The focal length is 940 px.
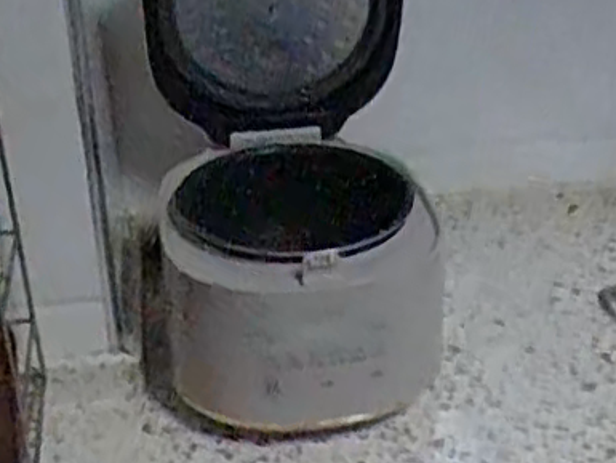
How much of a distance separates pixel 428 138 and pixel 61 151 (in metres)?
0.64

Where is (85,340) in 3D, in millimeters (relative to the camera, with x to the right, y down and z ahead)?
(-190, 93, 809)

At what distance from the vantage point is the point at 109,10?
859mm

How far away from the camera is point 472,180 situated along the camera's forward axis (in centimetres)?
138.7

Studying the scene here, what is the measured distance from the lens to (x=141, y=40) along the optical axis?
2.829 feet

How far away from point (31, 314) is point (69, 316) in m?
0.03

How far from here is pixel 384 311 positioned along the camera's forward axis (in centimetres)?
76.3

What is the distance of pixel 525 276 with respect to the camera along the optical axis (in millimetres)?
999

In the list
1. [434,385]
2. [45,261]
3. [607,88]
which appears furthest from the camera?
[607,88]

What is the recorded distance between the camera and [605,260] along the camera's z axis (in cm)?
103.5

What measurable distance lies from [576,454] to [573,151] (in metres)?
0.63

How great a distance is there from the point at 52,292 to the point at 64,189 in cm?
9.1

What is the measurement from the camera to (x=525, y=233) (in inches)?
41.51

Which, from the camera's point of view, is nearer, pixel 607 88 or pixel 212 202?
pixel 212 202

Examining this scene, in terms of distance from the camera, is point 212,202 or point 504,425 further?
point 212,202

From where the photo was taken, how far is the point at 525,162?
1.37 m

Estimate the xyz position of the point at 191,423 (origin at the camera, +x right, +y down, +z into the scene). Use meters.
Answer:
(-0.100, 0.164, 0.812)

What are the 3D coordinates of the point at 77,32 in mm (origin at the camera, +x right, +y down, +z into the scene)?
(-175, -151, 713)

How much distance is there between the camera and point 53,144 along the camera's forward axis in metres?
0.73

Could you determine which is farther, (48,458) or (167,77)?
(167,77)

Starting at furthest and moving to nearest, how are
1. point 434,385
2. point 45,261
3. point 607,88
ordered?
point 607,88, point 434,385, point 45,261

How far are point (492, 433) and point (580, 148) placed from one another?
2.068 feet

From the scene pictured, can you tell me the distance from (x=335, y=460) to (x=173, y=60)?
390 mm
